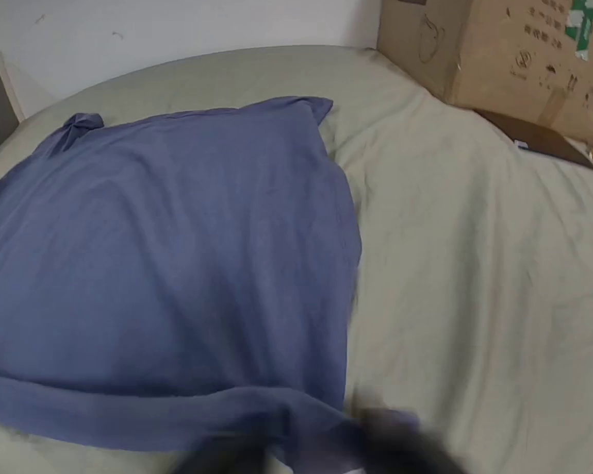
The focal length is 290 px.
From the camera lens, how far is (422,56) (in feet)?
1.886

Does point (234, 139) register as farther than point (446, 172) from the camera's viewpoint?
Yes

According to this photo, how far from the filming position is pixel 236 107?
0.425 metres

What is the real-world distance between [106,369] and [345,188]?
0.782ft

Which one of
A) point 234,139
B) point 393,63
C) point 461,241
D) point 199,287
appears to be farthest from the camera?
point 393,63

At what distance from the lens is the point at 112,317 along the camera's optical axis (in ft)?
0.591

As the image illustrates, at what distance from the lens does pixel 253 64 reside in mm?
646

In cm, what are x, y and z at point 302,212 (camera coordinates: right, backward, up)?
(0.5, -24.1, 2.1)

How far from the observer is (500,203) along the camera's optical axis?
10.58 inches

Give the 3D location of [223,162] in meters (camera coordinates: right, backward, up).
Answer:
(-0.077, -0.298, 0.080)

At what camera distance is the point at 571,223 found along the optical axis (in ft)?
0.842

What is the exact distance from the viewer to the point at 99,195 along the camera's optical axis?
27.6 cm

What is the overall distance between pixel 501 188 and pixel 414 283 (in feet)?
0.667

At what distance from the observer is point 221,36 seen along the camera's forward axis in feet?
2.886

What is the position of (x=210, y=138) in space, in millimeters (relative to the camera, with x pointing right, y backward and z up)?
(-103, -336, 121)

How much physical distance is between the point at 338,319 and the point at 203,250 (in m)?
0.114

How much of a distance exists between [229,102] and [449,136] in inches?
13.33

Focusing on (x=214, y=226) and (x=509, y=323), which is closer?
(x=509, y=323)

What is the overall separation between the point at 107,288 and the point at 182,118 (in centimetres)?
28.9

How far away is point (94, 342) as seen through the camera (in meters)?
0.167

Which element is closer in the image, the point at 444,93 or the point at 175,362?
the point at 175,362

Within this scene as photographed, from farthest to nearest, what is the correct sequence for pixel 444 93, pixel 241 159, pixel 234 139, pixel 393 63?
1. pixel 393 63
2. pixel 444 93
3. pixel 234 139
4. pixel 241 159

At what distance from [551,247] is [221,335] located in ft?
1.045
